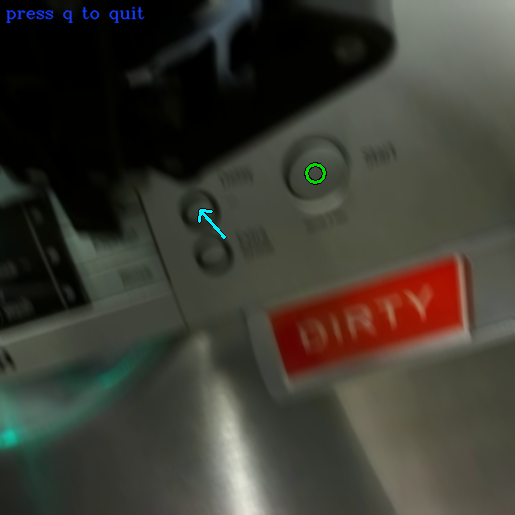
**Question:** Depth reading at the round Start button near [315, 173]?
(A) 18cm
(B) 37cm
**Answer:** (A)

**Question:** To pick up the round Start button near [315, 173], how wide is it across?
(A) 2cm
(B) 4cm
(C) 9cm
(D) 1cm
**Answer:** (A)

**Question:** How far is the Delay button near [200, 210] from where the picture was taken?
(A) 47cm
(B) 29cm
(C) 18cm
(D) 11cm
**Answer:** (C)

